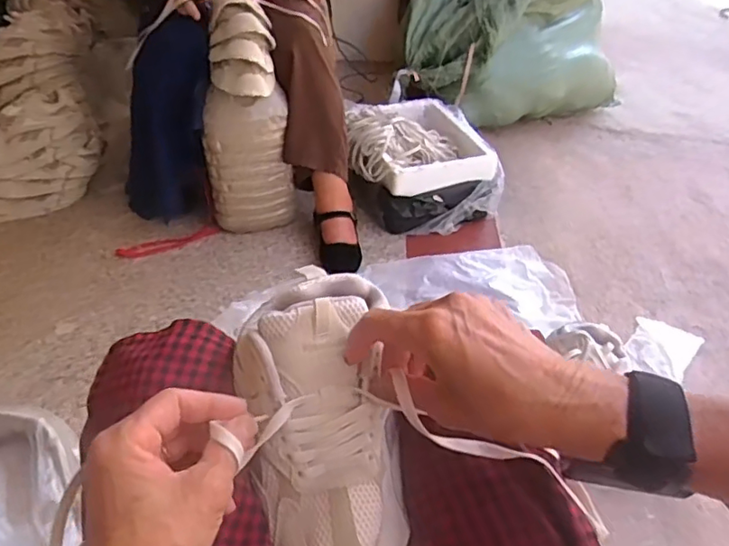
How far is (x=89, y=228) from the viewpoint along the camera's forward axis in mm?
1281

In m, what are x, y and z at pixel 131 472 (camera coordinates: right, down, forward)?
(-0.118, 0.101, 0.295)

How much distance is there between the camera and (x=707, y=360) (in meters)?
1.13

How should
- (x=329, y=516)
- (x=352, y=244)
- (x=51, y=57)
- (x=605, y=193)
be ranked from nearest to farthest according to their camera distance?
1. (x=329, y=516)
2. (x=352, y=244)
3. (x=51, y=57)
4. (x=605, y=193)

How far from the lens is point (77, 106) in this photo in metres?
1.27

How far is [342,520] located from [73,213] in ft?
3.91

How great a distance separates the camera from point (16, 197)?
49.92 inches

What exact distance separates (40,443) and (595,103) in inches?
66.07

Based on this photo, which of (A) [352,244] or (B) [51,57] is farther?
(B) [51,57]

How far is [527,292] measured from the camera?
1156mm

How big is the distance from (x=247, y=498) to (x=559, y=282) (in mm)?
949

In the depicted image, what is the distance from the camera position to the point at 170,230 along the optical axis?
49.91 inches

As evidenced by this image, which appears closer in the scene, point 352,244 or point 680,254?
point 352,244

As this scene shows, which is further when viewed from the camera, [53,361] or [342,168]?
[342,168]

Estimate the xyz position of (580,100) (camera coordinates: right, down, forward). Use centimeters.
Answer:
(64.0, -51.1, 170.4)

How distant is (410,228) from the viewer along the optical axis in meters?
1.27

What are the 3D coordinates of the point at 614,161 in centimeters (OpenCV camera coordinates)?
(71.1, -31.6, 164.0)

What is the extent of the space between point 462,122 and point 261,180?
1.698ft

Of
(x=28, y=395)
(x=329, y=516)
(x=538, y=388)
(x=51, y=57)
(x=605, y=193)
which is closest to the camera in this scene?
(x=538, y=388)

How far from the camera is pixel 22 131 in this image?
47.10 inches

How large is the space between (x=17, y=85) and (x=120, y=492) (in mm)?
1332

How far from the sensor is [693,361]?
112.7 centimetres

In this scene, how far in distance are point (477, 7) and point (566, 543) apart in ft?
4.70
